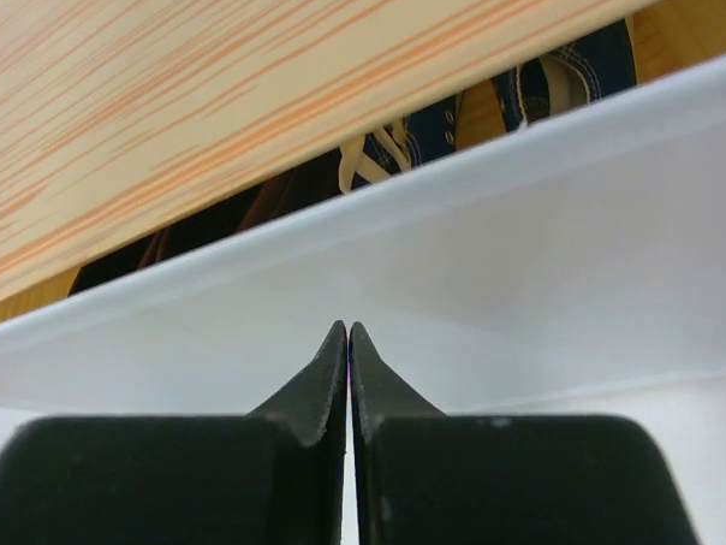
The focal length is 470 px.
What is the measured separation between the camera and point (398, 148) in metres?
0.255

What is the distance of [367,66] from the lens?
127 mm

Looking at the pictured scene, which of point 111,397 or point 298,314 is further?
point 111,397

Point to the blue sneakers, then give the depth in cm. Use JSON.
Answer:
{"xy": [560, 76], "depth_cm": 22.8}

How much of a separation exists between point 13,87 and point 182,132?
0.172 meters

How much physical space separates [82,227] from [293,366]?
0.098 meters

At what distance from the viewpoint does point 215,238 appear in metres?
0.236

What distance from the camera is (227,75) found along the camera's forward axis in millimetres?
157

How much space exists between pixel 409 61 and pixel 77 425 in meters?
0.113

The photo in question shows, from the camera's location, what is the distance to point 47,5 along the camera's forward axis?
27.9cm

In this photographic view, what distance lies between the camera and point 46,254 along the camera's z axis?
0.550 ft

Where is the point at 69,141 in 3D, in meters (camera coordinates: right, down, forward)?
(-0.124, -0.055, 0.194)

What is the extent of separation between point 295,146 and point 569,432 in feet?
0.363

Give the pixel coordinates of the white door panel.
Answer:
(512, 255)

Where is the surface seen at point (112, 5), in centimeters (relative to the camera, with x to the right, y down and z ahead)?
(-12.7, -13.5, 23.1)

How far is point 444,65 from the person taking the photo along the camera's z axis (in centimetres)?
11.6

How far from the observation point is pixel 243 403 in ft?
0.821

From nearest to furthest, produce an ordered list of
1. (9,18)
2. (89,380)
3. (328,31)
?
1. (328,31)
2. (89,380)
3. (9,18)

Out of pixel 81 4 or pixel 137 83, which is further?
pixel 81 4
